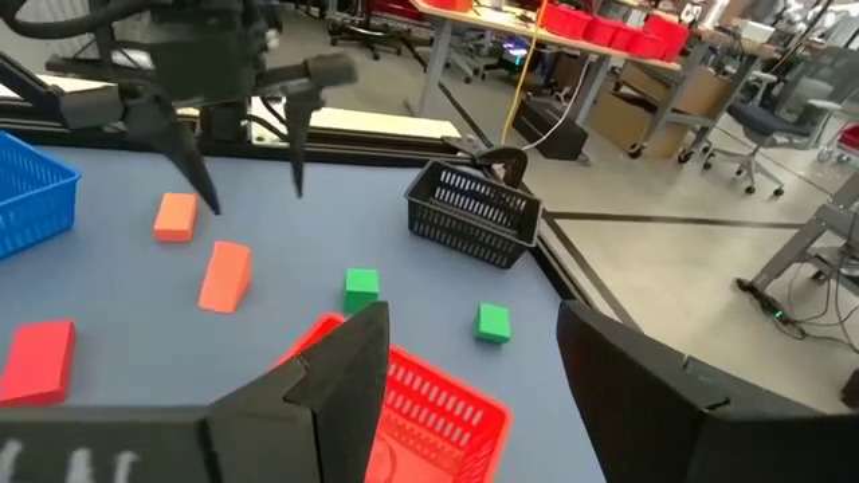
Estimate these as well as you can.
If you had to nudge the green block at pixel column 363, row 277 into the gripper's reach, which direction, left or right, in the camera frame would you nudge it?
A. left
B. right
B

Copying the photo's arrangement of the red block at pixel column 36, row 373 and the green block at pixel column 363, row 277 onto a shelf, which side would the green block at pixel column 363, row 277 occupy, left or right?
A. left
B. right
B

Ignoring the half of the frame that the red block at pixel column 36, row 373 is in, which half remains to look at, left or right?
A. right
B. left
A

